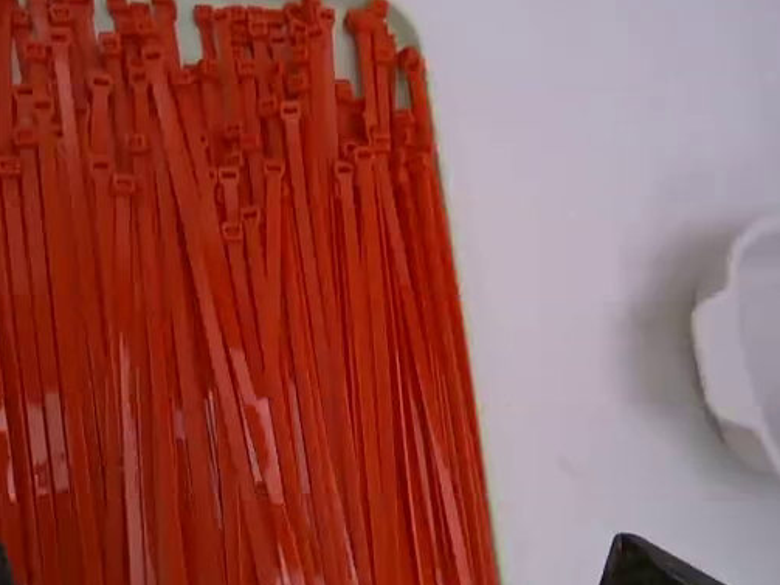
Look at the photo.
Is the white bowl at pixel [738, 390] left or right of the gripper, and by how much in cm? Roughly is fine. right 20 cm
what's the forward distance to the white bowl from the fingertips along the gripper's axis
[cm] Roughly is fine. 17 cm
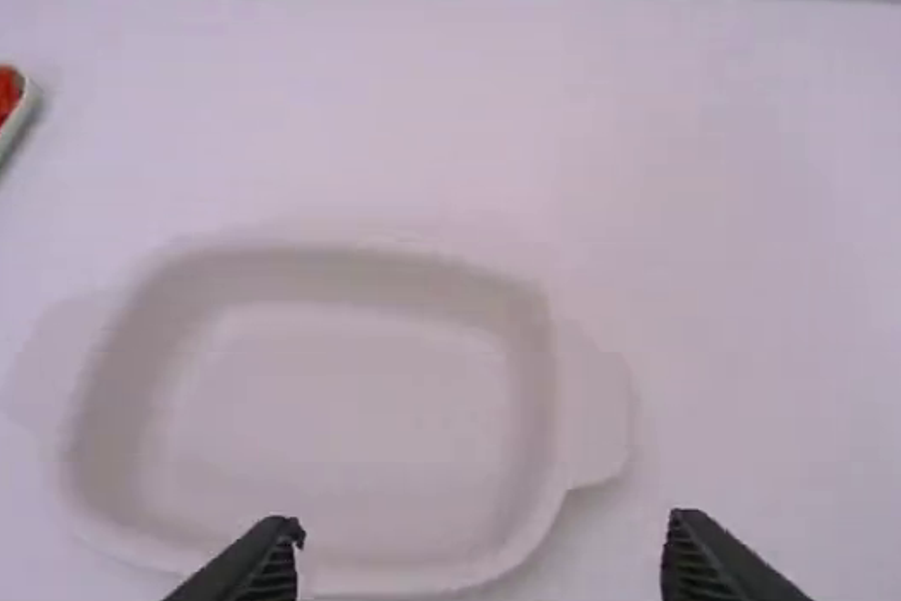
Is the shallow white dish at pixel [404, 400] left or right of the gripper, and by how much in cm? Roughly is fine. left 4 cm
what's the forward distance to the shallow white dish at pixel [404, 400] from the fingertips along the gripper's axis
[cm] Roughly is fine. 18 cm
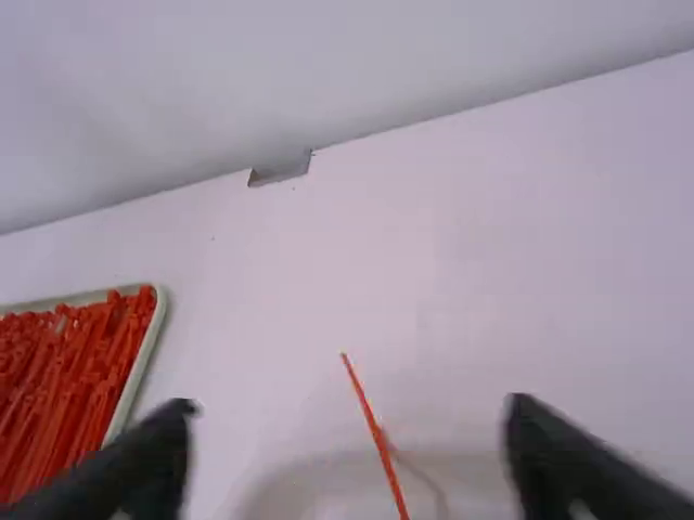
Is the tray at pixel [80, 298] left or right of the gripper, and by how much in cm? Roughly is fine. left 25 cm
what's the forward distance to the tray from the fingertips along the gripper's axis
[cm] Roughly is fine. 26 cm
